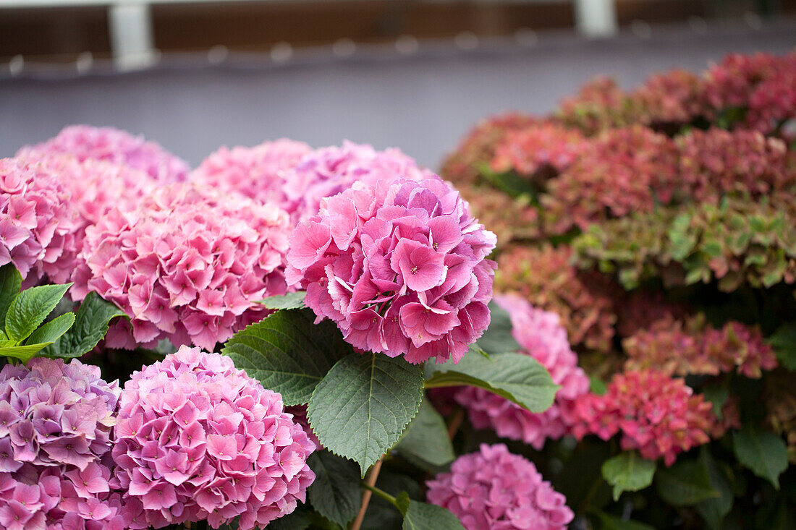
### What's the camera's distance to the surface at (341, 381)? In cm, please.
I'd estimate 51.6 cm.

### distance from camera to the dark green leaf located at (288, 353)? In cm, please.
I'd estimate 54.2 cm.

### Which one is farther, camera-wise: the green leaf located at (499, 378) or the surface at (730, 434)?
I'd go with the surface at (730, 434).

### Compute the norm of the vector from the green leaf located at (499, 378) to the dark green leaf located at (288, 353). In cm, please.
Estimated: 16.9 cm.

### The surface at (750, 149) — depth? In cm, please.
It's roughly 78.0 cm from the lens.

### Please report the distance between the lens and the surface at (168, 199). In cm, please.
Its depth is about 59.5 cm.

### I'm wondering how far the surface at (750, 149) is from the surface at (730, 434). In cm, please.
Somewhere around 27.3 cm.

